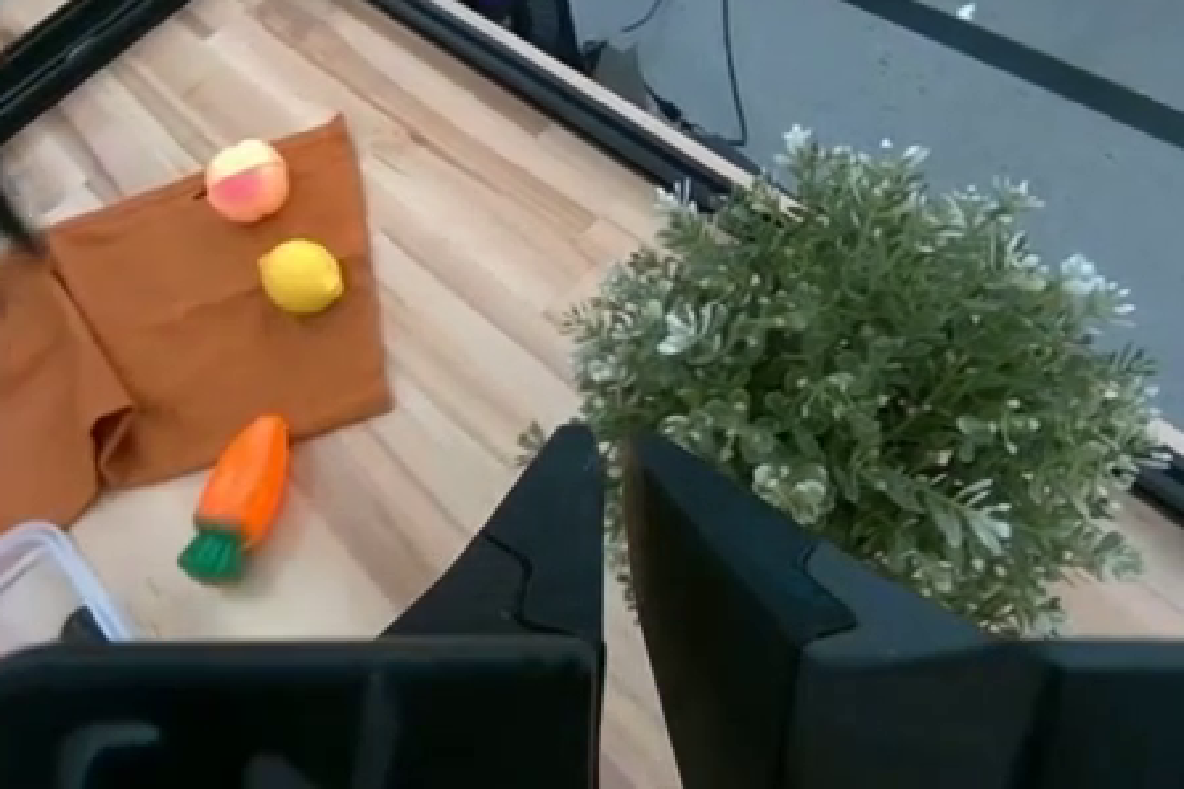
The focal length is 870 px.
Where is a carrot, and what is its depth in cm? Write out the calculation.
Position in the image: (242, 493)
Edges: (200, 581), (281, 420)
Apparent size = √((281 − 200)² + (581 − 420)²) = 180 px
Actual size ≈ 9.1 cm
Distance = focal length × actual size ÷ apparent size = 870 × 9.1 ÷ 180 = 44.0 cm
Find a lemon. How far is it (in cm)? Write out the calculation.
Position in the image: (295, 268)
Edges: (284, 242), (318, 311)
Apparent size = √((318 − 284)² + (311 − 242)²) = 77 px
Actual size ≈ 4.6 cm
Distance = focal length × actual size ÷ apparent size = 870 × 4.6 ÷ 77 = 52.0 cm
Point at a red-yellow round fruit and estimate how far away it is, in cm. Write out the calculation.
Position in the image: (247, 168)
Edges: (205, 181), (287, 181)
Apparent size = 287 − 205 = 82 px
Actual size ≈ 5.1 cm
Distance = focal length × actual size ÷ apparent size = 870 × 5.1 ÷ 82 = 54.1 cm
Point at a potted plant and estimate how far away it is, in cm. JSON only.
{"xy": [843, 334], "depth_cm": 24.1}
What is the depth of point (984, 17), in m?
1.57
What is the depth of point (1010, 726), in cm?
3.7
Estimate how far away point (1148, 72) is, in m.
1.44
